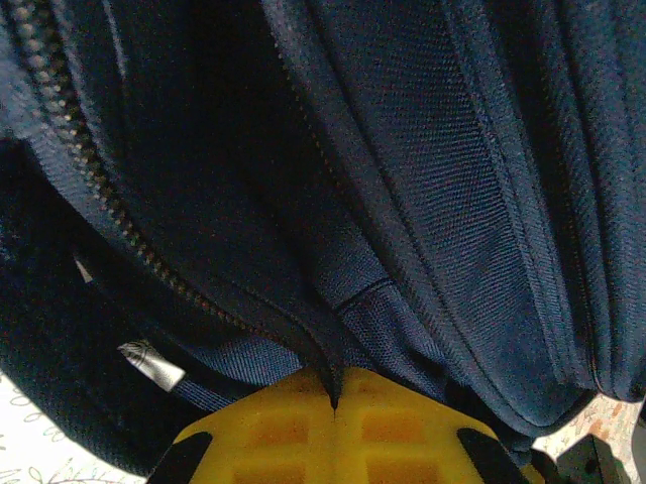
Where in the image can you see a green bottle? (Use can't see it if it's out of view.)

can't see it

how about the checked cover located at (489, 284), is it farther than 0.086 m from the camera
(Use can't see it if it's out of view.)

can't see it

